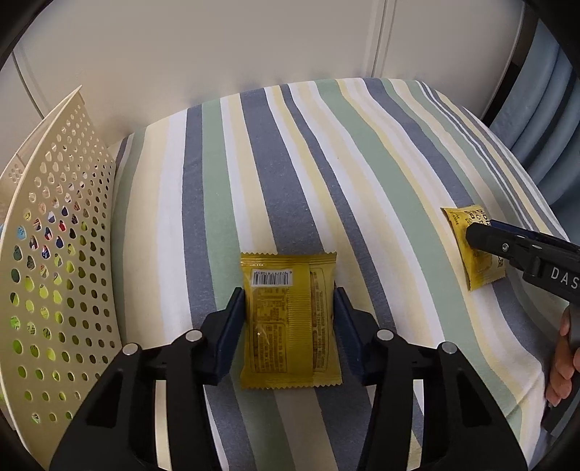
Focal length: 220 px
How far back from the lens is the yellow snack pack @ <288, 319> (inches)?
4.2 inches.
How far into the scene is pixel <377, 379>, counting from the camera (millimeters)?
62 millimeters.
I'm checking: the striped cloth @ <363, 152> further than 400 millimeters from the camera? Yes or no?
No.
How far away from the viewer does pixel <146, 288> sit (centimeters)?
12.6 centimeters.
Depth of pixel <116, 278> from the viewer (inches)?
5.0 inches.
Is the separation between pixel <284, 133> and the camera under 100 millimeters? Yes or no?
No.
